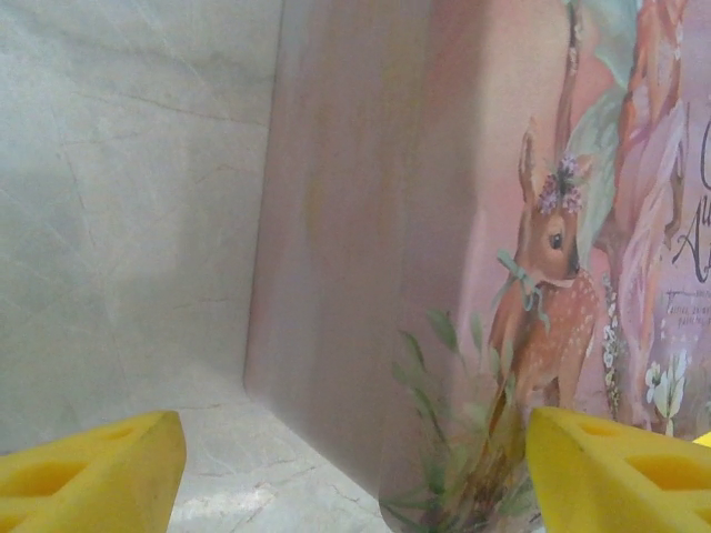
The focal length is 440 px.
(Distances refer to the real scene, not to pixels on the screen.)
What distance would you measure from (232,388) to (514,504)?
91 mm

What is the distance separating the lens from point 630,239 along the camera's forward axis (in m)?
0.12

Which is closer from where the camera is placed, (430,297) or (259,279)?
(430,297)

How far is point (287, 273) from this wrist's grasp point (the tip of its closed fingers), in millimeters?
48

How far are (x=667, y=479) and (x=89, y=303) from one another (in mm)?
132

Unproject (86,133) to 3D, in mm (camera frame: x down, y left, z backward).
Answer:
(-35, 68, -112)

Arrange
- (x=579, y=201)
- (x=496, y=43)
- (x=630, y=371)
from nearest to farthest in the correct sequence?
1. (x=496, y=43)
2. (x=579, y=201)
3. (x=630, y=371)

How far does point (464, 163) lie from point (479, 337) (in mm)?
31

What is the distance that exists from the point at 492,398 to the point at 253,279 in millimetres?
86

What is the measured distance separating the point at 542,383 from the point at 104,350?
11.2 cm

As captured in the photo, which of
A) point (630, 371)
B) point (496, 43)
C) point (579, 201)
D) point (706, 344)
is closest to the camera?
point (496, 43)

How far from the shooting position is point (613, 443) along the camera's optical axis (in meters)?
0.07

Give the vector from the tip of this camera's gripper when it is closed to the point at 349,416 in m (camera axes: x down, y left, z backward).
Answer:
(-0.003, 0.001, -0.002)

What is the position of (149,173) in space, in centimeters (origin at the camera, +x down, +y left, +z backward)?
(-2.7, 5.6, -12.2)

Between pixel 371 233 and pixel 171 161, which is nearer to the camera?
pixel 371 233

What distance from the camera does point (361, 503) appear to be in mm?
183

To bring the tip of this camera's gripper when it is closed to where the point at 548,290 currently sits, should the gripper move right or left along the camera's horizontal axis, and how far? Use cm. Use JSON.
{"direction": "right", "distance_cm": 4.1}

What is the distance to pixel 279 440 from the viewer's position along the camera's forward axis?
0.16m

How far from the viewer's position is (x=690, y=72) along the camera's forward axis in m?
0.13

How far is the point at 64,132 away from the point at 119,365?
0.06 meters

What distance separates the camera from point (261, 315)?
0.14m

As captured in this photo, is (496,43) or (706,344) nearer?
(496,43)

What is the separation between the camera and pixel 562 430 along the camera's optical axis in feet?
0.26

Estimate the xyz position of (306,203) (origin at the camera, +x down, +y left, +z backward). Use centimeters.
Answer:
(-1.7, 1.2, -11.7)

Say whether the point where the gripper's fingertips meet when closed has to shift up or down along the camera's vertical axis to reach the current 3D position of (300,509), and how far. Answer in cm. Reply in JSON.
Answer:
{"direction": "down", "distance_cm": 5.7}

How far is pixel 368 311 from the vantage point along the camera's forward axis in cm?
9.2

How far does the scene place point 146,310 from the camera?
12.5 centimetres
